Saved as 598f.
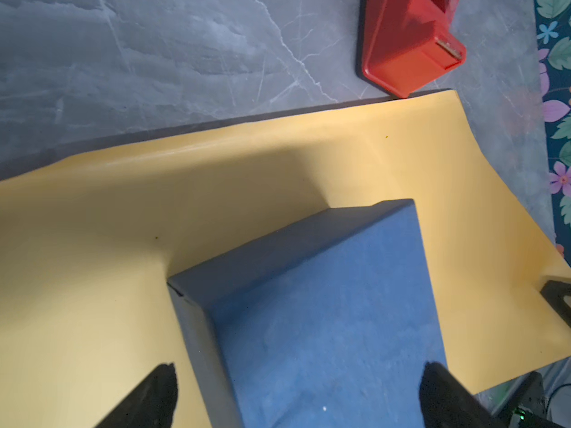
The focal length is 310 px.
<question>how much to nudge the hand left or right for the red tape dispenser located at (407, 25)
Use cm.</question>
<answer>Right: 7.6 centimeters.</answer>
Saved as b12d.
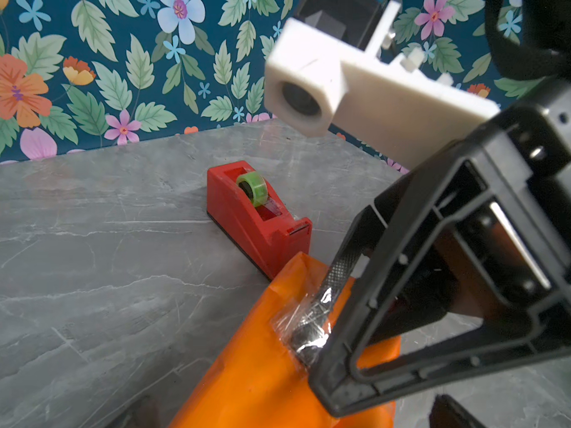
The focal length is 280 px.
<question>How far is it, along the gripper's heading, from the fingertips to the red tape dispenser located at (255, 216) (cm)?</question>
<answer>24.3 centimeters.</answer>
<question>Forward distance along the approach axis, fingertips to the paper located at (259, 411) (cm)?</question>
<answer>1.1 centimeters.</answer>
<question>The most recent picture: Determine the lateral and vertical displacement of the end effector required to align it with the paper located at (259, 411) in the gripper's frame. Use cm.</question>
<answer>Left: 1.6 centimeters / down: 1.7 centimeters.</answer>
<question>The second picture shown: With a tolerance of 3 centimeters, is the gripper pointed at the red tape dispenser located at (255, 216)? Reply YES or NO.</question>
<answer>NO.</answer>
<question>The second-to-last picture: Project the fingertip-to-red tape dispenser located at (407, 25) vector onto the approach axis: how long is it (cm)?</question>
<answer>19.9 centimeters.</answer>
